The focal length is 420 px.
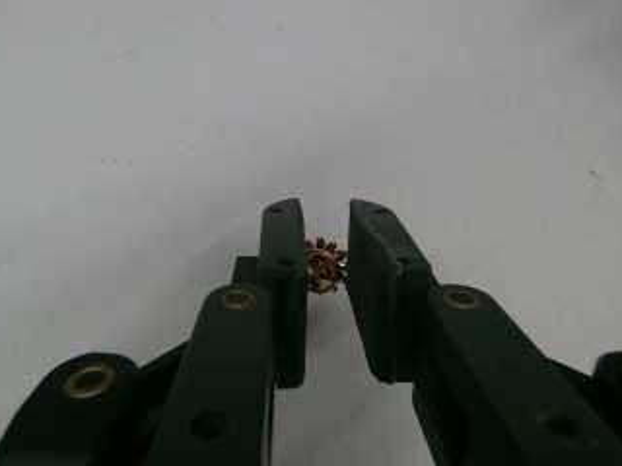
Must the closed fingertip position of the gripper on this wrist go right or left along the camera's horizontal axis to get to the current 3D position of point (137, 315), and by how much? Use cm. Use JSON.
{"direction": "left", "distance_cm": 5.4}

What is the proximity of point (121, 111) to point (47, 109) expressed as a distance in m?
0.02

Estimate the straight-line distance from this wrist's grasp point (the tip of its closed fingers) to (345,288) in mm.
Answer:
13

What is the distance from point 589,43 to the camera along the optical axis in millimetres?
187

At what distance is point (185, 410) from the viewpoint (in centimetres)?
5.1

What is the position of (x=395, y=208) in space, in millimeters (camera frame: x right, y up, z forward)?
(28, 8, 139)

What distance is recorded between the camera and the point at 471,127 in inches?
6.24

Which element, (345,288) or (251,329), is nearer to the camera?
(251,329)

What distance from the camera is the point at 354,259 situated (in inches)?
3.95

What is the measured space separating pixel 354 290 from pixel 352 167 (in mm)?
56

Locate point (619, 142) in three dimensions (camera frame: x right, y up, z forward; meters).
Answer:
(0.118, 0.035, 0.165)

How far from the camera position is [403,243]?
87 millimetres

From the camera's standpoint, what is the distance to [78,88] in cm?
14.2

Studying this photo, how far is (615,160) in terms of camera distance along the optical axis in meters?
0.16

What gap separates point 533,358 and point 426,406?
0.075 ft

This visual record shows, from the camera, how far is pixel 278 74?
0.513 ft

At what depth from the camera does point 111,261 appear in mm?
119

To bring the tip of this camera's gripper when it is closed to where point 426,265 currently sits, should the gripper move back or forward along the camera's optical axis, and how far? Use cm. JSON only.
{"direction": "back", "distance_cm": 3.1}

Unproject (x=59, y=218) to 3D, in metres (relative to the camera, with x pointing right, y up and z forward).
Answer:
(-0.075, 0.004, 0.122)

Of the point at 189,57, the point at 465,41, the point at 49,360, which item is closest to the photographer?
the point at 49,360

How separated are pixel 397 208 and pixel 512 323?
7.4 centimetres

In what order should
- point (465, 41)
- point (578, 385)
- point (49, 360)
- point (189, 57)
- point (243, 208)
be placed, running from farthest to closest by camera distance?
point (465, 41) → point (189, 57) → point (243, 208) → point (49, 360) → point (578, 385)

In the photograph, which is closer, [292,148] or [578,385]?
[578,385]

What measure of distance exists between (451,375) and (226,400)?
34 mm

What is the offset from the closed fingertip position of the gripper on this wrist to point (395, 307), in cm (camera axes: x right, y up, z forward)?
(1.0, -1.2, -3.1)

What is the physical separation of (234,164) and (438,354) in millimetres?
93

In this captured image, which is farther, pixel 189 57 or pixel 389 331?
pixel 189 57
